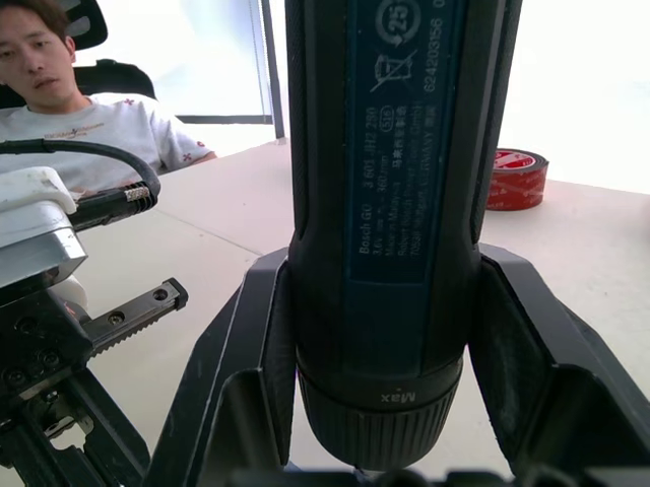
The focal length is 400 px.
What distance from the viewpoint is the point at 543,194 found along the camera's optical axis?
21.64 inches

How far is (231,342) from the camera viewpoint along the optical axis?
62 millimetres

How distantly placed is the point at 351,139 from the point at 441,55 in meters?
0.02

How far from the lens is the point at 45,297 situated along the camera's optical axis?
126mm

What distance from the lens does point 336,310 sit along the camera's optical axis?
0.07 m

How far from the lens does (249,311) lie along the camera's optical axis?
0.07 m

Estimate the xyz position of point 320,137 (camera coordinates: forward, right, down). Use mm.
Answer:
(62, -1, -16)

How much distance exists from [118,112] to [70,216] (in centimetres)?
102.7

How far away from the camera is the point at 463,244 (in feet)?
0.23

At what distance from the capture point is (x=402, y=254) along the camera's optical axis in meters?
0.07

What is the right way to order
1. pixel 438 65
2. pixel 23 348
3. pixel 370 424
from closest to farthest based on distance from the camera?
pixel 438 65, pixel 370 424, pixel 23 348

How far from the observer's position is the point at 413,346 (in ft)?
0.24

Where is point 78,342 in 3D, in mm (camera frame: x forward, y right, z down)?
(127, -79, 33)

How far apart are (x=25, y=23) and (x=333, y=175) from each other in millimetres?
1073

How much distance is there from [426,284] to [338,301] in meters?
0.02

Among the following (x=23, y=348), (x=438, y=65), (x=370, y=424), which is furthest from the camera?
(x=23, y=348)

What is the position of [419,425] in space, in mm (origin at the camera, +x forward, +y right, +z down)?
(85, 20, 40)

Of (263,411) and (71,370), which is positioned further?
(71,370)

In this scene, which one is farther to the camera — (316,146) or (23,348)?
(23,348)

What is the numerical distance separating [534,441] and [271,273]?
5.2 cm

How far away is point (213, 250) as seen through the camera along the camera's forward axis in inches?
18.13

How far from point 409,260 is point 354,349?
0.02 m

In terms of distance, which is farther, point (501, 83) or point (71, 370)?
point (71, 370)
